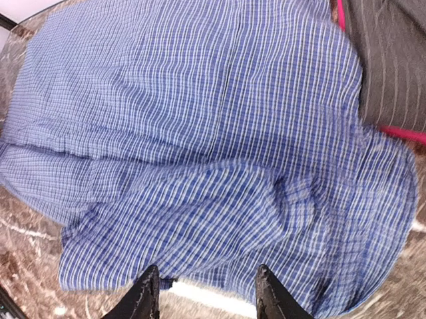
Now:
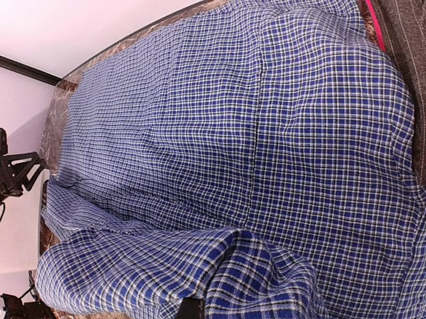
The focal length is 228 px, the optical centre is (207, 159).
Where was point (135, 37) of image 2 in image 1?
out of view
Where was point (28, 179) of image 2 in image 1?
out of view
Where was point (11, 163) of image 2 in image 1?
out of view
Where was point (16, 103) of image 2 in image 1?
out of view
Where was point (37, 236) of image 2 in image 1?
out of view
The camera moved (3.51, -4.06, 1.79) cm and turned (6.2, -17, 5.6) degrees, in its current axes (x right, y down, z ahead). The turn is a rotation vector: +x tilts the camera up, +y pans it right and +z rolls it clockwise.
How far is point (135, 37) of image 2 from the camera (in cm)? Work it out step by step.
In image 1: out of view, so can't triangulate
Estimated depth ≈ 37.0 cm
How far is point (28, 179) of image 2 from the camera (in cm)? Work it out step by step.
In image 1: out of view, so can't triangulate
Estimated depth ≈ 38.1 cm
